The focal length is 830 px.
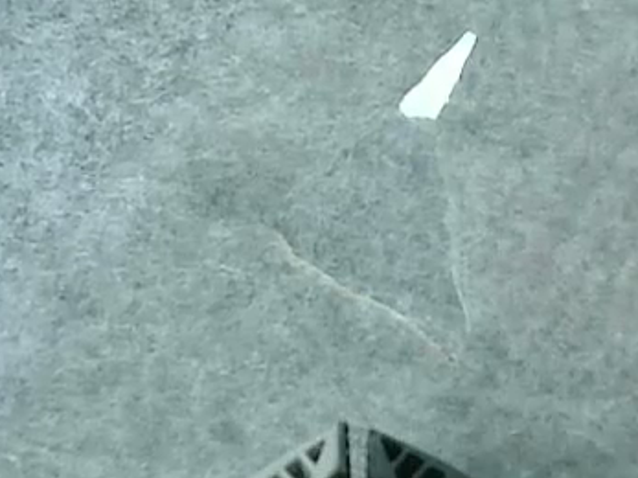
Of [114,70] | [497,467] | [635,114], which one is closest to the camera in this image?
[497,467]

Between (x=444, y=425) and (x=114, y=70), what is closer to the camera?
(x=444, y=425)

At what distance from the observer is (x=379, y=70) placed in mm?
185

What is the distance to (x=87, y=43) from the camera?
0.198m

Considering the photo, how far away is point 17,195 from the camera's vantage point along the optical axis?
18.6cm

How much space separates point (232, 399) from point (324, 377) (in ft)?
0.060

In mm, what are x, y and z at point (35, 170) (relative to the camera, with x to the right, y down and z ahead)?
(-59, -14, 188)

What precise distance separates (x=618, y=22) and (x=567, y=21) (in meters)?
0.011

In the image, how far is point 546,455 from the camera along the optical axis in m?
0.149

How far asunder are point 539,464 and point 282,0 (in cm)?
11.6

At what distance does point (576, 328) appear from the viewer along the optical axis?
15.8 cm

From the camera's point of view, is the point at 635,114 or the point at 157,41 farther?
the point at 157,41

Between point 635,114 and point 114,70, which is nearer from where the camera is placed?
point 635,114

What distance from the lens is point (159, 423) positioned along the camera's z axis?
6.39 inches

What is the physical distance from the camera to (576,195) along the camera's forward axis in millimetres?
168

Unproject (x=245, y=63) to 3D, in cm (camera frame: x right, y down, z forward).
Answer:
(-1.6, -3.8, 19.0)

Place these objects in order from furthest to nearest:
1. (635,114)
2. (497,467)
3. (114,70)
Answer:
(114,70) > (635,114) > (497,467)

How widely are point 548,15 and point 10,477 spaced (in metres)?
0.145

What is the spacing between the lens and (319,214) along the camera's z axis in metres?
0.174

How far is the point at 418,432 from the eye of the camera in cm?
15.5

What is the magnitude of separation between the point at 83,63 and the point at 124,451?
87mm

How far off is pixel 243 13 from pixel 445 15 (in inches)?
1.78

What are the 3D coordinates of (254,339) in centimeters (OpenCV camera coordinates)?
(-1.3, 2.0, 16.6)
